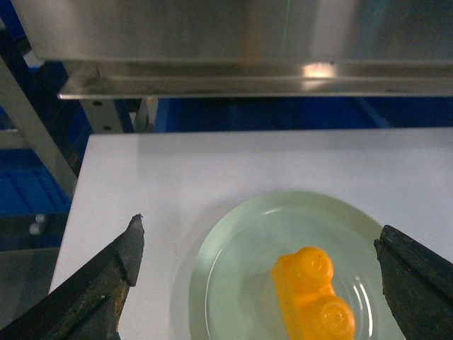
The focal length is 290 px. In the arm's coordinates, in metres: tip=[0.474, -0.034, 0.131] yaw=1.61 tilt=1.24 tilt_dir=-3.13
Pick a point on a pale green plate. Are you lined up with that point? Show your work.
Pale green plate: at (233, 304)
Where the gripper would land if it went straight down: (235, 331)
Error right in the image ≈ -0.001 m
Error up in the image ≈ 0.018 m
Image right, in the arm's axes = (cos(yaw), sin(yaw)) = (cos(1.61), sin(1.61)) = (-0.039, 0.999)
Image up, in the arm's axes = (-sin(yaw), cos(yaw)) = (-0.999, -0.039)
Move = error right × image right + error up × image up = -0.001 × (-0.039, 0.999) + 0.018 × (-0.999, -0.039) = (-0.018, -0.002) m
Target = tip + move = (0.474, -0.034) + (-0.018, -0.002) = (0.456, -0.036) m
Distance to move = √((-0.018)² + (-0.002)²) = 0.018 m
Lined up (within 0.02 m)? 0.018 < 0.02, so yes
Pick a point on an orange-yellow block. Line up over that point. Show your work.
Orange-yellow block: at (315, 314)
Where the gripper would land if it went straight down: (235, 331)
Error right in the image ≈ 0.044 m
Error up in the image ≈ -0.003 m
Image right, in the arm's axes = (cos(yaw), sin(yaw)) = (cos(1.61), sin(1.61)) = (-0.039, 0.999)
Image up, in the arm's axes = (-sin(yaw), cos(yaw)) = (-0.999, -0.039)
Move = error right × image right + error up × image up = 0.044 × (-0.039, 0.999) + (-0.003) × (-0.999, -0.039) = (0.001, 0.044) m
Target = tip + move = (0.474, -0.034) + (0.001, 0.044) = (0.475, 0.010) m
Distance to move = √(0.001² + 0.044²) = 0.044 m
Already lined up (within 0.02 m)? 0.044 ≥ 0.02, so no
